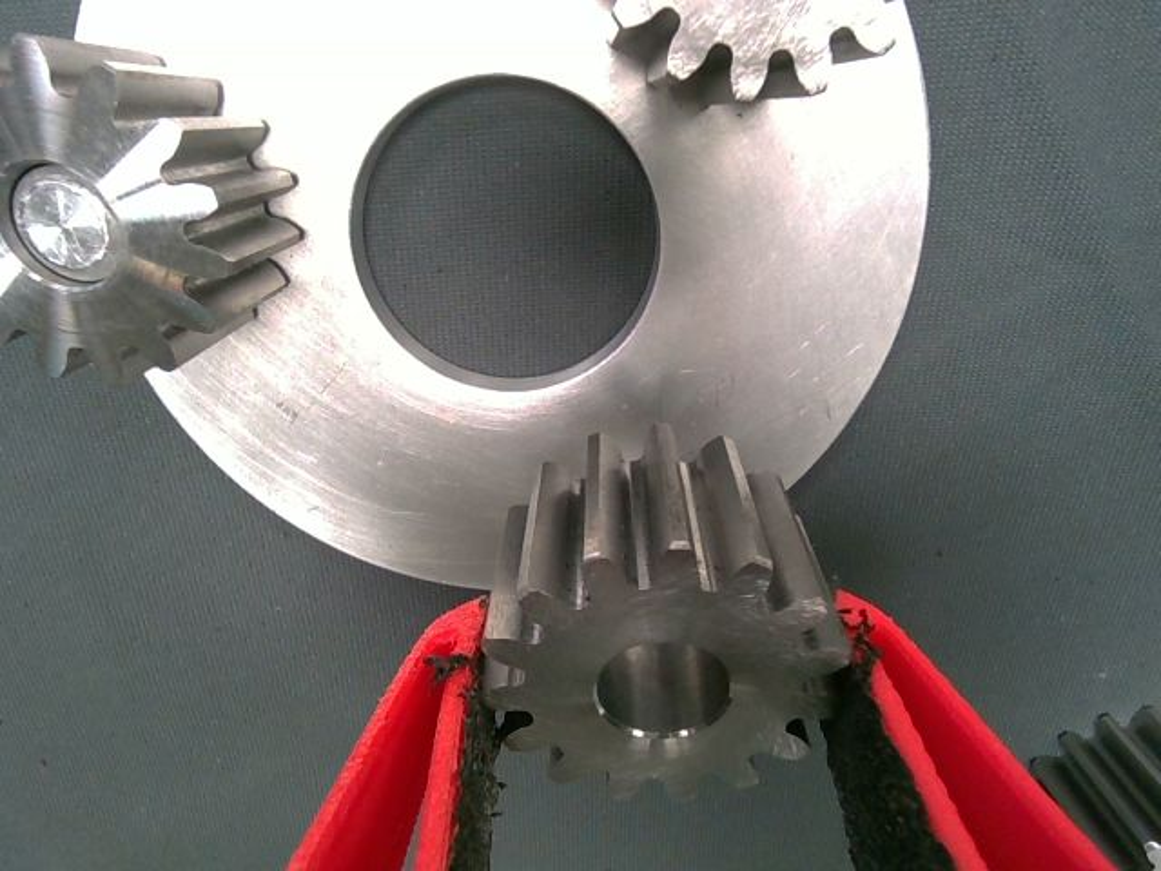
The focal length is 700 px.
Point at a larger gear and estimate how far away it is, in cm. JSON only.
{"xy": [663, 634], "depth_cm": 7.6}
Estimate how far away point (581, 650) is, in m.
0.077
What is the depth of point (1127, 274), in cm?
12.5
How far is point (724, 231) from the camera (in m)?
0.113
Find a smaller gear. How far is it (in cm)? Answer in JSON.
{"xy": [755, 28], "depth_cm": 7.8}
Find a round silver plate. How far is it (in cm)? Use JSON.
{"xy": [396, 454], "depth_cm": 12.9}
